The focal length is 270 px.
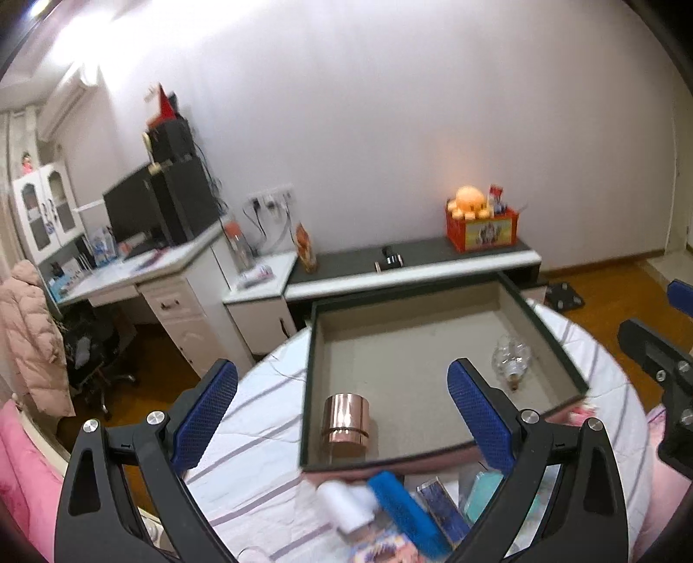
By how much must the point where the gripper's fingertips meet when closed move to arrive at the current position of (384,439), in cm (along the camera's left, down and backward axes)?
(-4.6, 12.4, -10.8)

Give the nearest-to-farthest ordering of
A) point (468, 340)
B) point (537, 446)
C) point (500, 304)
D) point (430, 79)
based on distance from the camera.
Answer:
point (537, 446) → point (468, 340) → point (500, 304) → point (430, 79)

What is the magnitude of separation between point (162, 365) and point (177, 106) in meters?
1.588

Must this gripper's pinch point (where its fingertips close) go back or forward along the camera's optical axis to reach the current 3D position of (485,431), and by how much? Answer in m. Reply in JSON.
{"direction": "back", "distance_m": 0.059}

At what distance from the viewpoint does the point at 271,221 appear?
1.324 metres

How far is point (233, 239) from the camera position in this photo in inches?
49.12

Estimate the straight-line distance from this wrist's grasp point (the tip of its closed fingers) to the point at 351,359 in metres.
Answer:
0.225

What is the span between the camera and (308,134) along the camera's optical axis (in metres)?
1.099

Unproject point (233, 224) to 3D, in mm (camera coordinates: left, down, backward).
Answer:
(537, -305, -1250)

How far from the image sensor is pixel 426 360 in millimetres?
316

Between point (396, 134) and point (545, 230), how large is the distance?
41.79 inches

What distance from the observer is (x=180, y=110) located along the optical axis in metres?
0.997

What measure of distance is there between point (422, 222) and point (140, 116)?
1752 millimetres

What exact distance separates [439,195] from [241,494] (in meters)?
1.354

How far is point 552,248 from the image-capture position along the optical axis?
4.234ft

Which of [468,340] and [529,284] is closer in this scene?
[468,340]

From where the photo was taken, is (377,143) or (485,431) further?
(377,143)

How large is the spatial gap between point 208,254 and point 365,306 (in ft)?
3.150

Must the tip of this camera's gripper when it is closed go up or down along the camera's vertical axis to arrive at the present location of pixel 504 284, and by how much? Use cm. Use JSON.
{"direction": "up", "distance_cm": 3.6}

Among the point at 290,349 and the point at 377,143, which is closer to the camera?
the point at 290,349

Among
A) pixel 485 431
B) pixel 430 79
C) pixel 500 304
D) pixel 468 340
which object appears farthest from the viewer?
pixel 430 79

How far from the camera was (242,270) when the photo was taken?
1.328 metres

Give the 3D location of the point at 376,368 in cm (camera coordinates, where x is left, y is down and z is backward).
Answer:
(-4.6, 10.5, -32.4)

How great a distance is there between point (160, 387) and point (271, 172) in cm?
143.4

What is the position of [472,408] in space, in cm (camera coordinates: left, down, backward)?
(-5.0, 4.6, -8.4)

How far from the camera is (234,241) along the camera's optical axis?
1253 millimetres

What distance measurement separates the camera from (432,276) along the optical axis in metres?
1.024
